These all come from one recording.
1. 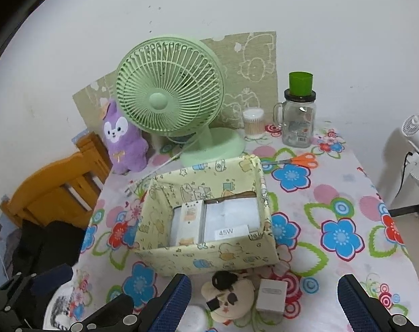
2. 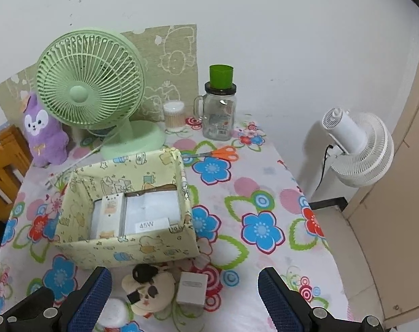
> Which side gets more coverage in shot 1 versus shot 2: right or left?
left
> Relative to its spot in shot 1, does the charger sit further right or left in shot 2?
left
